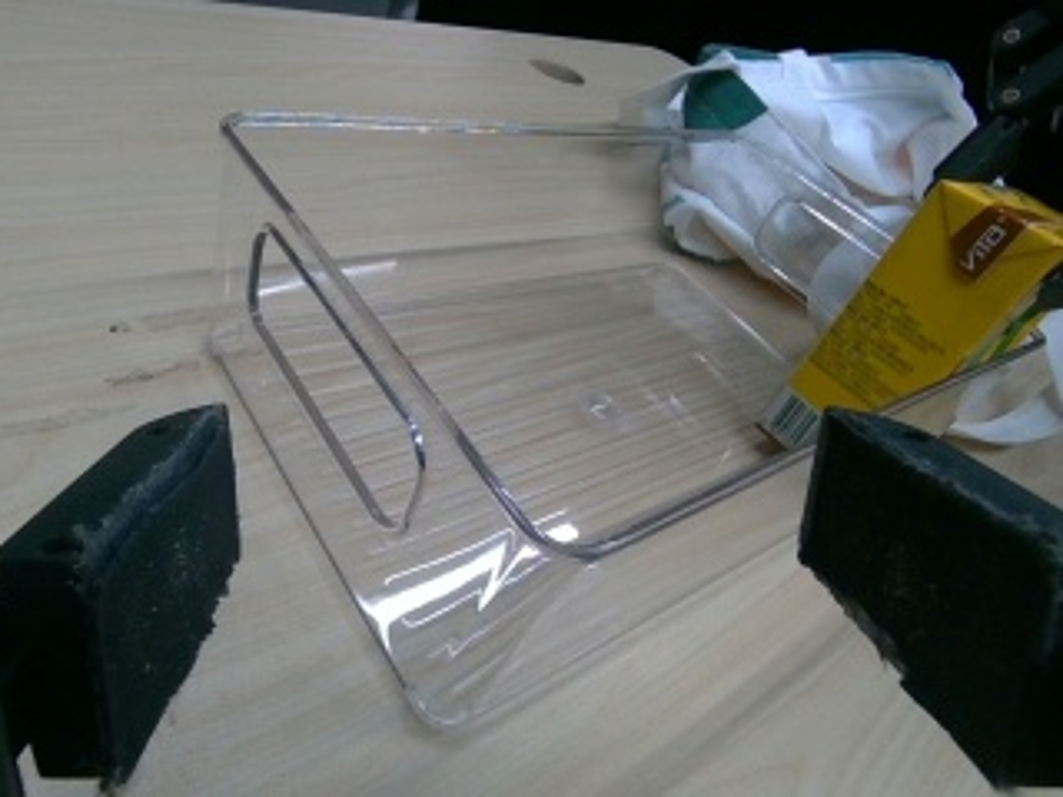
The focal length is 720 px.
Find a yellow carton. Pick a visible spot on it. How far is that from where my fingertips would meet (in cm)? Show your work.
Where the fingertips would meet: pixel (524, 440), depth ≈ 11.2 cm
Yellow carton: pixel (941, 307), depth ≈ 22.6 cm
Forward = object depth - fingertip depth = 22.6 - 11.2 = 11.4 cm
Right of the fingertips ≈ 14.3 cm
Down from the fingertips ≈ -3.5 cm
Distance = √(forward² + right² + down²) = √(11.4² + 14.3² + (-3.5)²) = 18.6 cm
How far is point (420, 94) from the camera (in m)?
0.47
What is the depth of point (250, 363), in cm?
24.3
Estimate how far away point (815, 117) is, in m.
0.41
